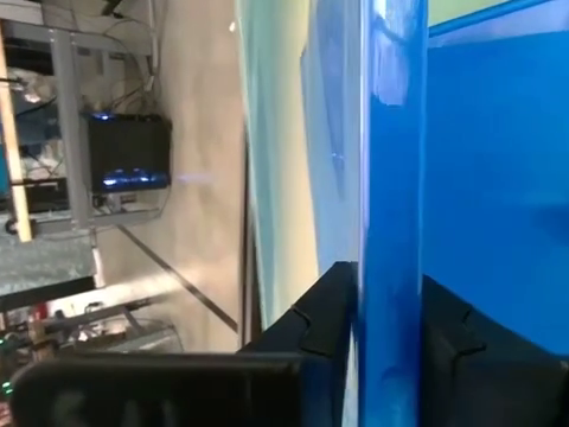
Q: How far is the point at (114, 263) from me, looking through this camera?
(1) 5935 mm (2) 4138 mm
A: 2
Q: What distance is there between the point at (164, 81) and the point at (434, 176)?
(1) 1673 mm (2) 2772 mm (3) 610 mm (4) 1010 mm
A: 2
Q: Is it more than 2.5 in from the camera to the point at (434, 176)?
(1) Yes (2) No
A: 1
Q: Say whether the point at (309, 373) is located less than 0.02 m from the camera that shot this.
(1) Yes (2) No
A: 2
